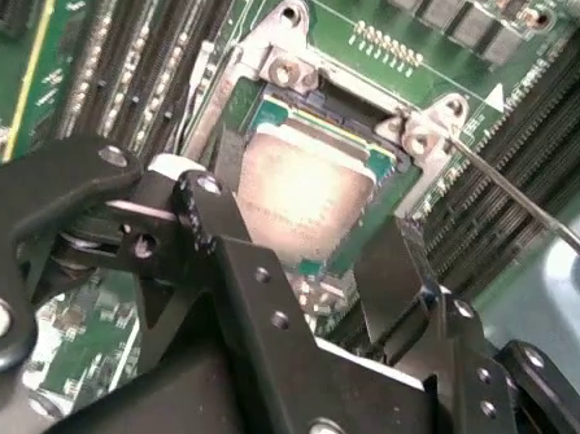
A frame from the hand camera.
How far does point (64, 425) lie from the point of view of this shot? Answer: 2.3 inches
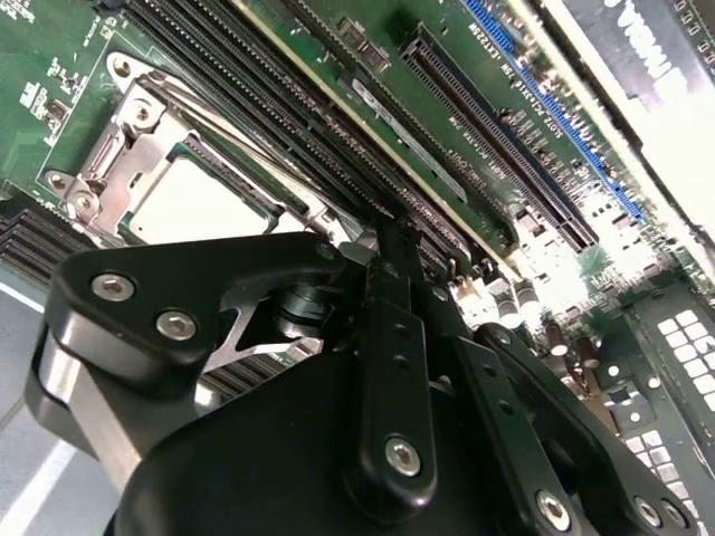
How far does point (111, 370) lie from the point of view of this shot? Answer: 2.7 inches
